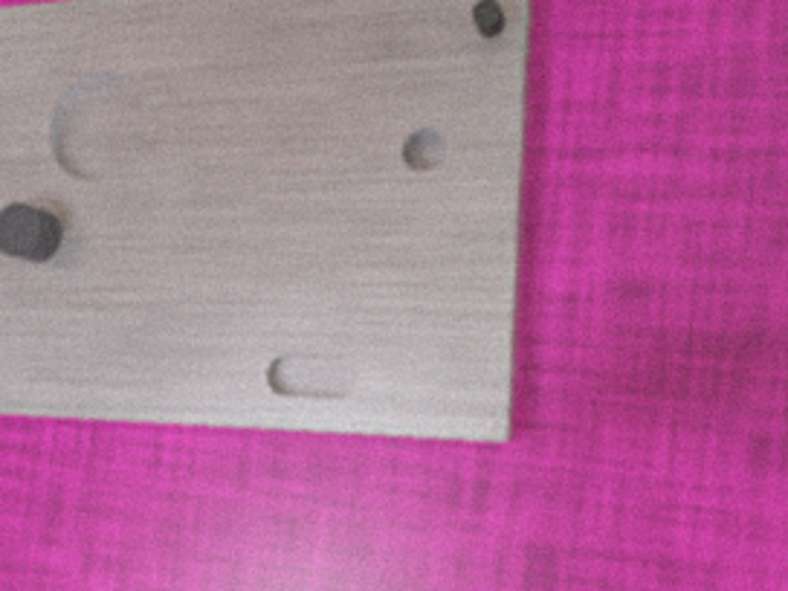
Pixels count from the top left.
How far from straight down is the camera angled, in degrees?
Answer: 19°
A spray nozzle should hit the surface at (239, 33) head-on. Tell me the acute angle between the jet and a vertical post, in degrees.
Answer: 0°
